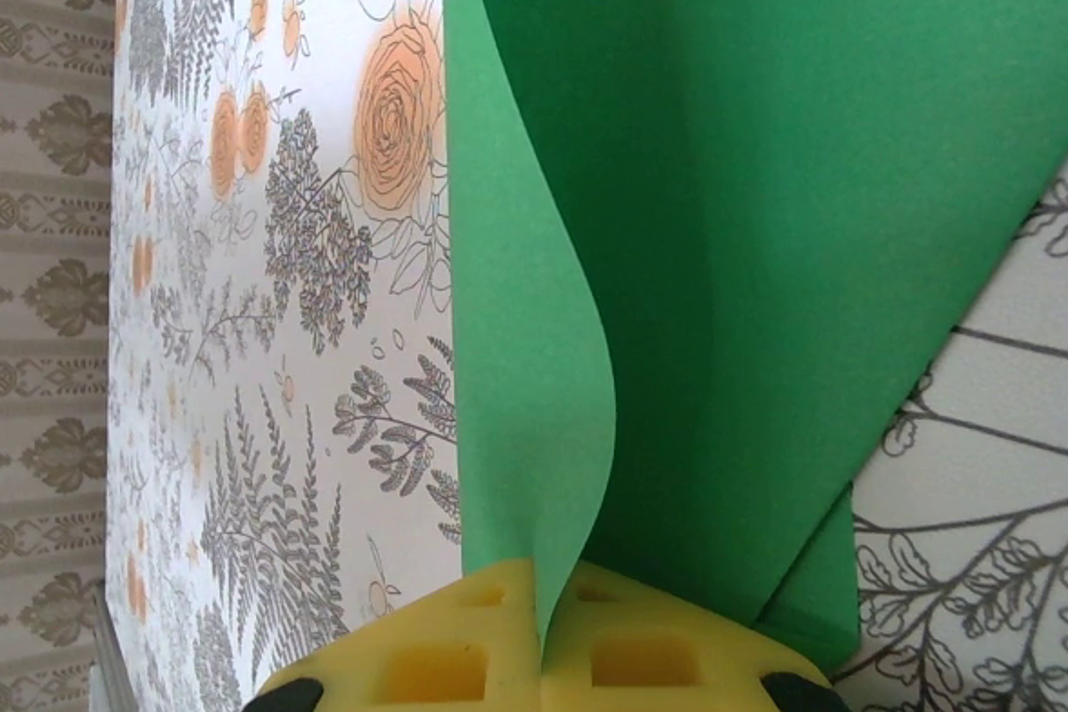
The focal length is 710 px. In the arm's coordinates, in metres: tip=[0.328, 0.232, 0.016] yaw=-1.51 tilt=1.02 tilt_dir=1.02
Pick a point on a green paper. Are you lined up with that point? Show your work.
Green paper: at (791, 108)
Where the gripper would land if lowered vertically: (592, 582)
Error right in the image ≈ 0.035 m
Error up in the image ≈ 0.056 m
Image right, in the arm's axes = (cos(yaw), sin(yaw)) = (cos(-1.51), sin(-1.51)) = (0.061, -0.998)
Image up, in the arm's axes = (-sin(yaw), cos(yaw)) = (0.998, 0.061)
Move = error right × image right + error up × image up = 0.035 × (0.061, -0.998) + 0.056 × (0.998, 0.061) = (0.058, -0.032) m
Goal = tip + move = (0.328, 0.232) + (0.058, -0.032) = (0.386, 0.200) m
Length of the move = √(0.058² + (-0.032)²) = 0.066 m
Lined up (within 0.02 m)? 0.066 ≥ 0.02, so no
